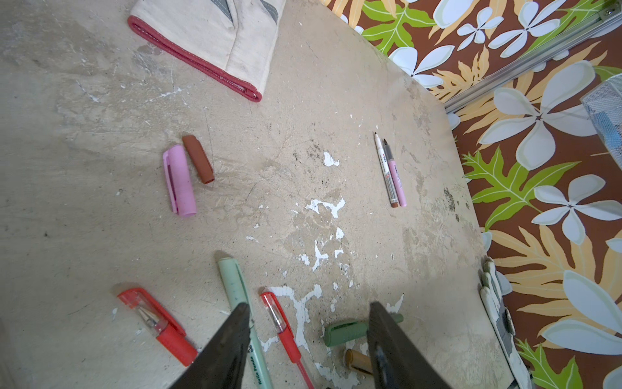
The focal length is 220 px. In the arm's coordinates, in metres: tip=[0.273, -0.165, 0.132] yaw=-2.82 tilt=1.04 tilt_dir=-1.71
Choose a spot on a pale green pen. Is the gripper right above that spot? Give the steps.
Pale green pen: pixel (232, 276)
Going straight down, the gripper lands at: (224, 306)
Offset right in the image ≈ -0.001 m
Offset up in the image ≈ 0.022 m
Image right, in the arm's axes = (cos(yaw), sin(yaw)) = (cos(-2.82), sin(-2.82)) = (-0.949, -0.316)
Image up, in the arm's axes = (-sin(yaw), cos(yaw)) = (0.316, -0.949)
Move = offset right · image right + offset up · image up = -0.001 · (-0.949, -0.316) + 0.022 · (0.316, -0.949) = (0.008, -0.021) m
Target = tip + move = (0.273, -0.165) + (0.008, -0.021) = (0.281, -0.186) m
Length of the move = √(0.008² + (-0.021)²) = 0.022 m
Lined up (within 0.02 m)? 0.022 ≥ 0.02, so no
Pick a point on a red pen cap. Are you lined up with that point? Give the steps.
Red pen cap: pixel (160, 323)
Going straight down, the gripper lands at: (224, 306)
Offset right in the image ≈ -0.044 m
Offset up in the image ≈ -0.009 m
Image right, in the arm's axes = (cos(yaw), sin(yaw)) = (cos(-2.82), sin(-2.82)) = (-0.949, -0.316)
Image up, in the arm's axes = (-sin(yaw), cos(yaw)) = (0.316, -0.949)
Move = offset right · image right + offset up · image up = -0.044 · (-0.949, -0.316) + (-0.009) · (0.316, -0.949) = (0.039, 0.022) m
Target = tip + move = (0.273, -0.165) + (0.039, 0.022) = (0.312, -0.143) m
Length of the move = √(0.039² + 0.022²) = 0.045 m
Lined up (within 0.02 m)? 0.045 ≥ 0.02, so no
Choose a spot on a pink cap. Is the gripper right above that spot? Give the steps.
Pink cap: pixel (176, 165)
Going straight down, the gripper lands at: (224, 306)
Offset right in the image ≈ -0.059 m
Offset up in the image ≈ 0.101 m
Image right, in the arm's axes = (cos(yaw), sin(yaw)) = (cos(-2.82), sin(-2.82)) = (-0.949, -0.316)
Image up, in the arm's axes = (-sin(yaw), cos(yaw)) = (0.316, -0.949)
Move = offset right · image right + offset up · image up = -0.059 · (-0.949, -0.316) + 0.101 · (0.316, -0.949) = (0.088, -0.077) m
Target = tip + move = (0.273, -0.165) + (0.088, -0.077) = (0.361, -0.242) m
Length of the move = √(0.088² + (-0.077)²) = 0.117 m
Lined up (within 0.02 m)? 0.117 ≥ 0.02, so no
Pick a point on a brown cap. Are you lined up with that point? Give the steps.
Brown cap: pixel (193, 146)
Going straight down, the gripper lands at: (224, 306)
Offset right in the image ≈ -0.049 m
Offset up in the image ≈ 0.121 m
Image right, in the arm's axes = (cos(yaw), sin(yaw)) = (cos(-2.82), sin(-2.82)) = (-0.949, -0.316)
Image up, in the arm's axes = (-sin(yaw), cos(yaw)) = (0.316, -0.949)
Move = offset right · image right + offset up · image up = -0.049 · (-0.949, -0.316) + 0.121 · (0.316, -0.949) = (0.085, -0.099) m
Target = tip + move = (0.273, -0.165) + (0.085, -0.099) = (0.358, -0.264) m
Length of the move = √(0.085² + (-0.099)²) = 0.130 m
Lined up (within 0.02 m)? 0.130 ≥ 0.02, so no
